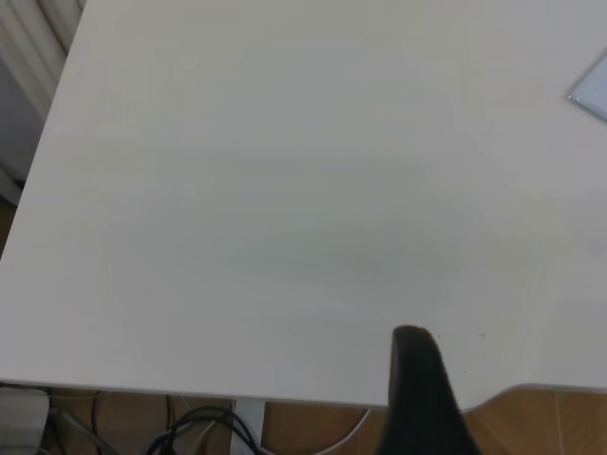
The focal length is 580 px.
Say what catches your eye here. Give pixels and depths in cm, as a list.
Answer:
- bag [593,89]: 56.2 cm

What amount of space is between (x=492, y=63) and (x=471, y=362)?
1.007ft

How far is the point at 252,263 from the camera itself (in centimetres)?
49.1

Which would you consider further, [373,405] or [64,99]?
[64,99]

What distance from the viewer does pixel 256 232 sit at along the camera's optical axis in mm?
505

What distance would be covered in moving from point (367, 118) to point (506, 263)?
0.622ft

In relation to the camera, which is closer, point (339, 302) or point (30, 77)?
point (339, 302)

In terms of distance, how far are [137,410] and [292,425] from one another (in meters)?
0.393

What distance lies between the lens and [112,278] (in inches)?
19.26

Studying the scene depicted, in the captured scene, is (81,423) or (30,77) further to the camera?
(81,423)

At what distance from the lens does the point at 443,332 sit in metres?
0.460

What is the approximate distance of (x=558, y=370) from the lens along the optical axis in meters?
0.445

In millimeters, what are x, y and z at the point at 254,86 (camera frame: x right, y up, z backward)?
(-55, 148, -582)

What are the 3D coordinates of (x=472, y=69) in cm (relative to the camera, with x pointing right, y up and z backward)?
(16.2, 16.4, -58.1)

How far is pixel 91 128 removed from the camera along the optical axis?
565 mm

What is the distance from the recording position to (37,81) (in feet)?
2.367

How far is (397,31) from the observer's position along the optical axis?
60.7 centimetres

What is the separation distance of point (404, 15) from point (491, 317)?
33.7 centimetres
